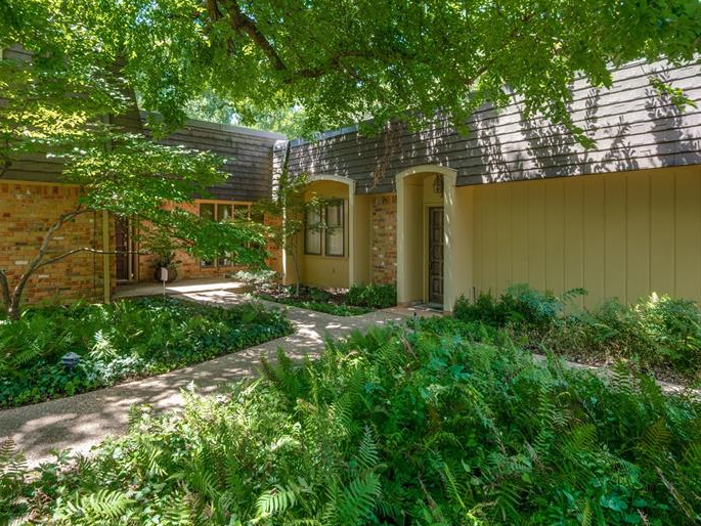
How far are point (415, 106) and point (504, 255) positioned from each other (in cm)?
295

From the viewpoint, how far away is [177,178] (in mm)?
6315

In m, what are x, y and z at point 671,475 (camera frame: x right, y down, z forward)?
(1.42, 0.93, 2.02)

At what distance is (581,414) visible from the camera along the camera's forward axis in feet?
8.57

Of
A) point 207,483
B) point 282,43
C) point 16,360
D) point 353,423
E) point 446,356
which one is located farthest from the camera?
point 282,43

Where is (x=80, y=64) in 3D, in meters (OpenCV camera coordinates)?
(-3.51, -2.57, 5.53)

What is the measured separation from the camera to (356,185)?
9475 millimetres

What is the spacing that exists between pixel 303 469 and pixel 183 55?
290 inches

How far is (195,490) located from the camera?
7.66 ft

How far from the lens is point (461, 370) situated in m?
3.05

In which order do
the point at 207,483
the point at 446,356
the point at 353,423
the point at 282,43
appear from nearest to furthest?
the point at 207,483, the point at 353,423, the point at 446,356, the point at 282,43

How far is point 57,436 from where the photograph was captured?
3.44m

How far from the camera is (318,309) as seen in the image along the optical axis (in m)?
8.52

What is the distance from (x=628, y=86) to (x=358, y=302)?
576 cm

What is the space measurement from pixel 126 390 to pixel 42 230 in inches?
203

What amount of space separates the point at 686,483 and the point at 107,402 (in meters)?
4.25

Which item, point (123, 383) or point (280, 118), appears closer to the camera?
point (123, 383)

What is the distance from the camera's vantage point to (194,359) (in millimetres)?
5252

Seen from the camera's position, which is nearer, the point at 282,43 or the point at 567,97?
the point at 567,97

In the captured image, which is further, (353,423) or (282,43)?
(282,43)

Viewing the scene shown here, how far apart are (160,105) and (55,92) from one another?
250 cm

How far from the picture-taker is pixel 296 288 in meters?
10.3

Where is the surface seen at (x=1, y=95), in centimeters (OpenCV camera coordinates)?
(-447, -215, 545)
